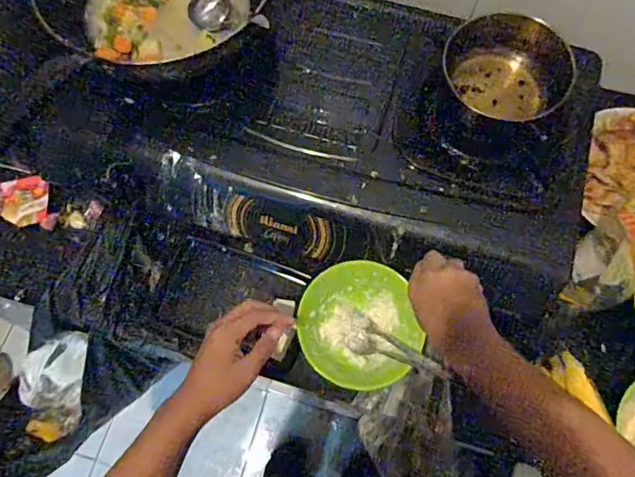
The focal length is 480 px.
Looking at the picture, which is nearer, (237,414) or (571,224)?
(571,224)

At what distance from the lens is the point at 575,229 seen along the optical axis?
602 mm

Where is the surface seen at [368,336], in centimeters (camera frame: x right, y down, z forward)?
(6.6, 12.7, 62.6)

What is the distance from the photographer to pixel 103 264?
0.668 m

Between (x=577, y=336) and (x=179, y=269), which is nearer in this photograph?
(x=577, y=336)

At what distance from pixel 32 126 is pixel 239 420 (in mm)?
1002

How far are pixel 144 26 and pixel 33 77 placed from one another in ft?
0.509

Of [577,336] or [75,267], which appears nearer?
[577,336]

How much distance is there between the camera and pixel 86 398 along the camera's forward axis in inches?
28.23

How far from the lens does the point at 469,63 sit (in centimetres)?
59.6

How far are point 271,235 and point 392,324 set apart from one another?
19.6 cm

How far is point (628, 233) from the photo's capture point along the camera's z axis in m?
0.536

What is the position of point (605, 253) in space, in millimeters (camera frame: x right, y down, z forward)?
(348, 18, 586)

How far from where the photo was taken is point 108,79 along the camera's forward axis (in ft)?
1.911

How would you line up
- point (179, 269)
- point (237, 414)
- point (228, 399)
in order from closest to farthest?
point (228, 399) → point (179, 269) → point (237, 414)

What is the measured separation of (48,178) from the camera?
70.5 cm

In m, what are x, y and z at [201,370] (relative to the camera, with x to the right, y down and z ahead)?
(-0.117, 0.132, 0.486)

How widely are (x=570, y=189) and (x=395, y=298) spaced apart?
0.254 meters

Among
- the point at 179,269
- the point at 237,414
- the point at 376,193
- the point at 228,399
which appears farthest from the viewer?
the point at 237,414

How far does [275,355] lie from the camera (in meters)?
0.640

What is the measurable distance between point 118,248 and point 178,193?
119 millimetres

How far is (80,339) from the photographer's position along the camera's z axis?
704 millimetres

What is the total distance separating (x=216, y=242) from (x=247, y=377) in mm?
224
